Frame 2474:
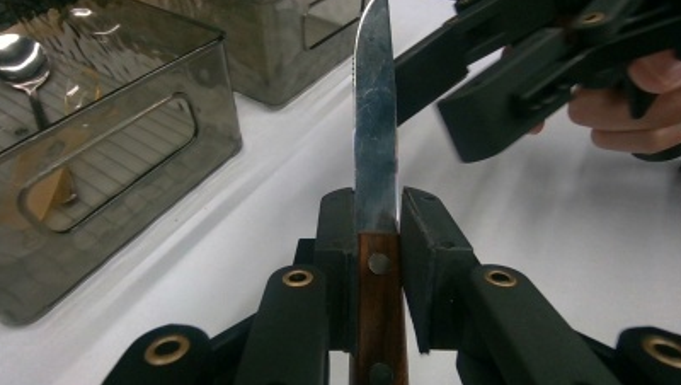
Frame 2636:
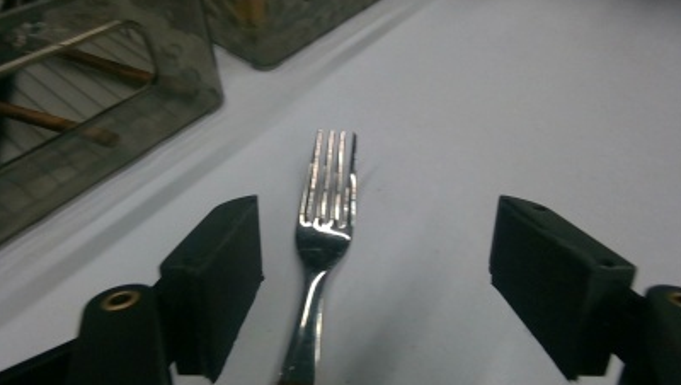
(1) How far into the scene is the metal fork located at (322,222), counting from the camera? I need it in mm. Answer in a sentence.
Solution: In camera coordinates, the metal fork located at (322,222) has a depth of 164 mm.
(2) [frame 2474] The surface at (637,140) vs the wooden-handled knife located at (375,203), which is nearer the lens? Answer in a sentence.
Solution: Between the surface at (637,140) and the wooden-handled knife located at (375,203), the one more in the foreground is the wooden-handled knife located at (375,203).
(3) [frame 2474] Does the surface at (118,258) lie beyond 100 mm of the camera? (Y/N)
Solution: Y.
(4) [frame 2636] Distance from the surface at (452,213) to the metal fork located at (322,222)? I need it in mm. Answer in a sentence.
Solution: As the crow flies, the metal fork located at (322,222) to the surface at (452,213) is 60 mm.
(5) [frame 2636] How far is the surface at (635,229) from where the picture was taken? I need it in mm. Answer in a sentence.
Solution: Along the camera's viewing axis, the surface at (635,229) is 171 mm out.
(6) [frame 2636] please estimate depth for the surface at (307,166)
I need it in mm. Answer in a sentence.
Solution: The distance between the lens and the surface at (307,166) is 184 mm.
